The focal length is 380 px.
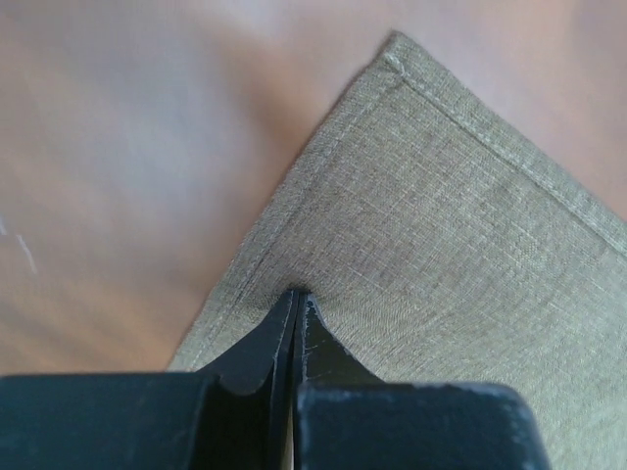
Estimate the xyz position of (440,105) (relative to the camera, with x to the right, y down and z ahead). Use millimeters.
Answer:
(40, -44, 126)

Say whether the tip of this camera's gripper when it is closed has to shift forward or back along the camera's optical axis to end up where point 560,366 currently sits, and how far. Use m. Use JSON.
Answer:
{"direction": "forward", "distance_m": 0.023}

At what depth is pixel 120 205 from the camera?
13.3cm

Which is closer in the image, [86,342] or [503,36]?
[503,36]

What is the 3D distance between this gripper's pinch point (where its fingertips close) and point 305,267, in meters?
0.014

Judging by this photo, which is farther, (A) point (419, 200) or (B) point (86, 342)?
(B) point (86, 342)

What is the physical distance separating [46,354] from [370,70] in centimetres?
16.9

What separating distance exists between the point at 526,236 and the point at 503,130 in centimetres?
4.2

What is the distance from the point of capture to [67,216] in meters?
0.134

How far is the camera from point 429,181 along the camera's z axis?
0.133 m

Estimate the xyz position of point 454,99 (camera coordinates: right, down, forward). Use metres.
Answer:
(0.044, -0.046, 0.125)

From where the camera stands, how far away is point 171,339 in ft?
0.517

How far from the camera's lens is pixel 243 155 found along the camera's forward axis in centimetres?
12.8

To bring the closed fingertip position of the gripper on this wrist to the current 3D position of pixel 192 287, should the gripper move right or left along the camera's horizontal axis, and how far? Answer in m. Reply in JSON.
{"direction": "left", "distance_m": 0.041}

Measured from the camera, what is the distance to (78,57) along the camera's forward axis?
11.3 cm

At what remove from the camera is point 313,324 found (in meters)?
0.107

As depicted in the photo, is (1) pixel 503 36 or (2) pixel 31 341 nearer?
(1) pixel 503 36

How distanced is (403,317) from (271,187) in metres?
0.074

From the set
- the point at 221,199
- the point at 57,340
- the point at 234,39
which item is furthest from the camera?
the point at 57,340

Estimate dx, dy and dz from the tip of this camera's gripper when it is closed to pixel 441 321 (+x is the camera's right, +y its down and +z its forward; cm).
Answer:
(5.8, 1.0, 0.9)

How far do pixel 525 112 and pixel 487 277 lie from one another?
62 millimetres

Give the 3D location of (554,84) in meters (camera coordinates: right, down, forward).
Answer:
(0.078, -0.051, 0.125)

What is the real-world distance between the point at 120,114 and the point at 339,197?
0.248ft

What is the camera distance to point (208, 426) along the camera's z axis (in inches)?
1.50

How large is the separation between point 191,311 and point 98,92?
0.084m

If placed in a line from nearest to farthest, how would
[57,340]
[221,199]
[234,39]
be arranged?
[234,39]
[221,199]
[57,340]

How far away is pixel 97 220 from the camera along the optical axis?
135 millimetres
